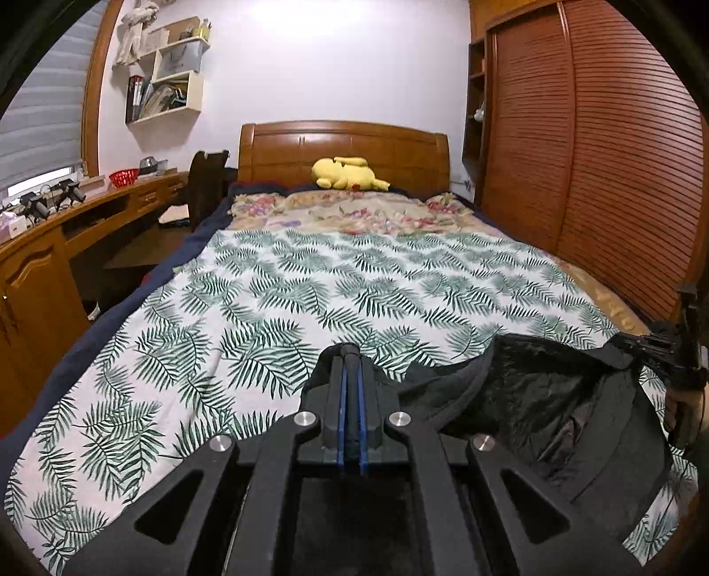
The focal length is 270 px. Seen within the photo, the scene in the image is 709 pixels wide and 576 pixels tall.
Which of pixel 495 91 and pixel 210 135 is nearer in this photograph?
pixel 495 91

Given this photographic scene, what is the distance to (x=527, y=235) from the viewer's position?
1.153 m

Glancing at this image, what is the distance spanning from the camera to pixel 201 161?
0.912 m

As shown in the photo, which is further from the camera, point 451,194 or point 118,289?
point 451,194

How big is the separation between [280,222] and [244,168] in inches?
31.64

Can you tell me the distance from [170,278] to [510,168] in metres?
1.640

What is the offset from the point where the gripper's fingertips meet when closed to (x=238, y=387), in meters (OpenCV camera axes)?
(-0.157, 0.093, 0.207)

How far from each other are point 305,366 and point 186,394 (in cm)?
18.2

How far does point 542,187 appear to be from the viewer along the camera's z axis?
3.269 feet

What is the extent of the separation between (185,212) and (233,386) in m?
1.326

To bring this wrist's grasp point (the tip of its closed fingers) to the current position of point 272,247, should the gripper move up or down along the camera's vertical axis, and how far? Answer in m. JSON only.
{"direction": "up", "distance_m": 0.178}

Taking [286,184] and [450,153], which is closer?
[286,184]

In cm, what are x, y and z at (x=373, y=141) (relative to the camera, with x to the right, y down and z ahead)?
(14.0, -102.6, 161.8)

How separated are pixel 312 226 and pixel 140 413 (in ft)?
3.056

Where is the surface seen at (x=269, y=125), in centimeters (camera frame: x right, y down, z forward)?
(-55.8, -113.5, 151.4)

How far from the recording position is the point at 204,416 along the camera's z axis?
0.950ft

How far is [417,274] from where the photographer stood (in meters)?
0.722

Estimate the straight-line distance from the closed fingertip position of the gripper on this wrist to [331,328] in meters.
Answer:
0.359

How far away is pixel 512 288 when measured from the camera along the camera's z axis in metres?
0.646

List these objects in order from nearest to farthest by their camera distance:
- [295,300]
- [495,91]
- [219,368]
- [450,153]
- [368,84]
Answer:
[219,368] < [295,300] < [495,91] < [368,84] < [450,153]

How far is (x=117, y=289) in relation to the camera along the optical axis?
88.7 centimetres

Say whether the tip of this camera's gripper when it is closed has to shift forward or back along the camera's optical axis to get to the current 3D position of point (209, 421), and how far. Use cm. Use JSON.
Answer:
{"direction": "forward", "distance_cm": 15.4}

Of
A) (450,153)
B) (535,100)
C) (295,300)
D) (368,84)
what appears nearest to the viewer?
(295,300)

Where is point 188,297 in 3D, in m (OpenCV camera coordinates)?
(-0.367, 0.005, 0.530)

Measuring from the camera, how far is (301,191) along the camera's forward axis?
1473 mm

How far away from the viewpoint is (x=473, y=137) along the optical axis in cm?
162.9

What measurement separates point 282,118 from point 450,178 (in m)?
1.315
